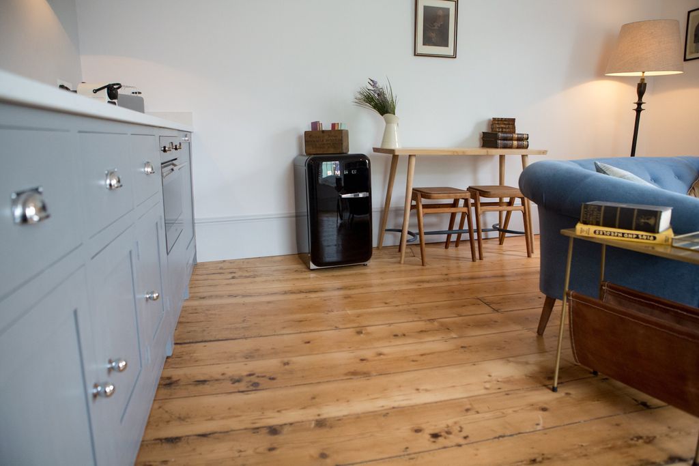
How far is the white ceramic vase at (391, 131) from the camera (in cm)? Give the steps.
Edge pixels: (392, 113), (389, 148)
Physical size ≈ 25.0 cm
Apparent size = sqrt((392 - 389)^2 + (148 - 113)^2) = 35 px
Focal length ≈ 450 px
Distance = focal length * physical size / apparent size = 450 * 25.0 / 35 = 321.4 cm
